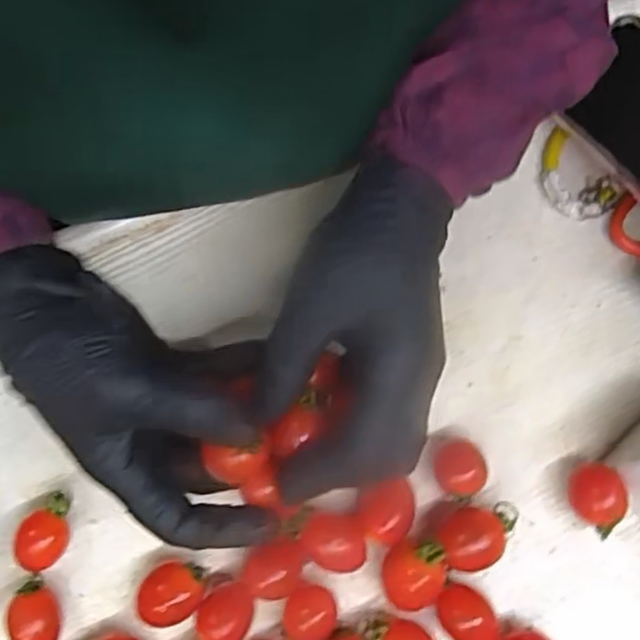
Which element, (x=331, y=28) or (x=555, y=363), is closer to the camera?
(x=331, y=28)

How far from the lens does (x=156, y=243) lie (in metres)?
0.374

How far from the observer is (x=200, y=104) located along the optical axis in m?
0.257

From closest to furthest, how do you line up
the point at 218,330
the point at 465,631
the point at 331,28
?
the point at 331,28, the point at 465,631, the point at 218,330

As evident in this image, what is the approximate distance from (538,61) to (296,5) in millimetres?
121

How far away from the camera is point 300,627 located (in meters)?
0.318

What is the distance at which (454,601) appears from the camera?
324 mm

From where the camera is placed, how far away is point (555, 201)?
0.400 metres

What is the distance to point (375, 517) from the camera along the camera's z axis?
1.092 ft

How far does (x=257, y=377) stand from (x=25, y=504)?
0.144m

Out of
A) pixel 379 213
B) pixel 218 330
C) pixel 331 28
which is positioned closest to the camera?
pixel 331 28

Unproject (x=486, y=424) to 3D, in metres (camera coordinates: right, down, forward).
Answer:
(0.085, 0.054, 0.365)

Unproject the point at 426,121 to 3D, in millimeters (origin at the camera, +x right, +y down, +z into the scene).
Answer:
(43, -81, 282)

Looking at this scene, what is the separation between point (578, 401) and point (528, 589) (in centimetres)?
9.9

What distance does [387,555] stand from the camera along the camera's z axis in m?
0.331

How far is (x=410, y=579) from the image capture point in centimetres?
32.2

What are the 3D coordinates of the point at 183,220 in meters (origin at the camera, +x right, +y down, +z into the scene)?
(-0.076, -0.055, 0.375)

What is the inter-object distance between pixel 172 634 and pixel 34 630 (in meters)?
0.062

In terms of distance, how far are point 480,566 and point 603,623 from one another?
7.1 cm

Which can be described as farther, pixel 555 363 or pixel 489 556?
pixel 555 363

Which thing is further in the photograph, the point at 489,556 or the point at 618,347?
the point at 618,347

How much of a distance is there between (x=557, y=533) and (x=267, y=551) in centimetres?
14.6

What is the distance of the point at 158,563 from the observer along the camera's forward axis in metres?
0.332
